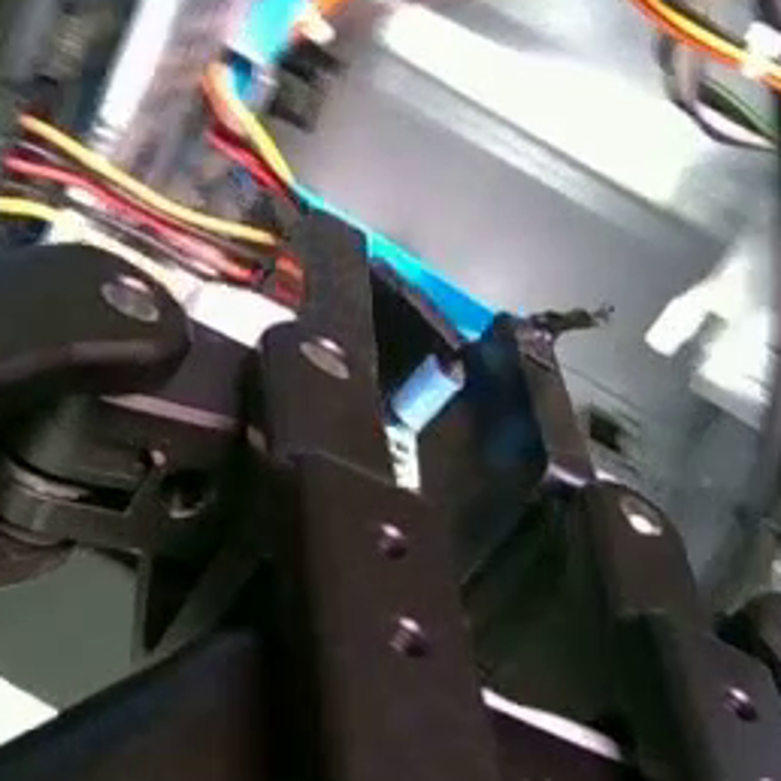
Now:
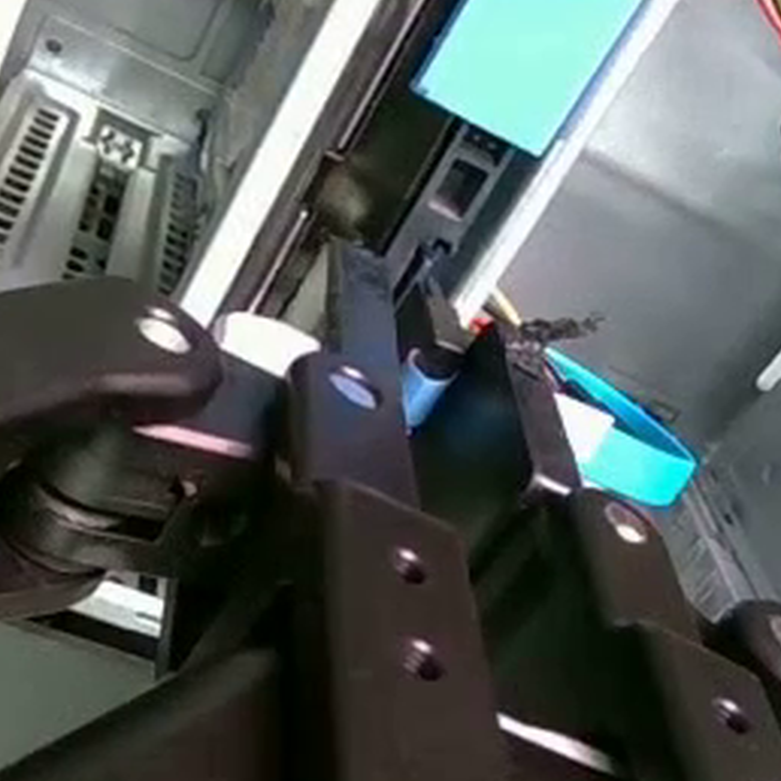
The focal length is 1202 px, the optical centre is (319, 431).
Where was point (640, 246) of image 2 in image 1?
[593, 238]
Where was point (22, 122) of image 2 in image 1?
out of view
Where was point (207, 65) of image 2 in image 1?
hidden
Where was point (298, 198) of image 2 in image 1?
out of view
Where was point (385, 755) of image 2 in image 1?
on the gripper
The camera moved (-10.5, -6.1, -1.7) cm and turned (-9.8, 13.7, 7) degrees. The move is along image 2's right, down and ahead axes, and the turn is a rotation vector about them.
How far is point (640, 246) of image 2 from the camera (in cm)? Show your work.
Same point in image 1: (593, 238)
Lens distortion: small
Corrected for the turn = (593, 238) rotated by (9.8, -13.7, -7) degrees = (268, 10)
Parallax in x = 268 - 640 = -372 px
Pixels from centre = 268 - 319 = -51 px
Depth = (focal length * move right - pixels from centre * move ahead) / parallax = (1202 * (-10.5) - (-51) * (-1.7)) / (-372) = (-12621 - 86.7) / (-372) = -12707.7 / (-372) = 34.2 cm
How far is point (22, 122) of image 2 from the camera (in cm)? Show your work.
Same point in image 1: out of view, so can't triangulate
Depth: about 27.7 cm
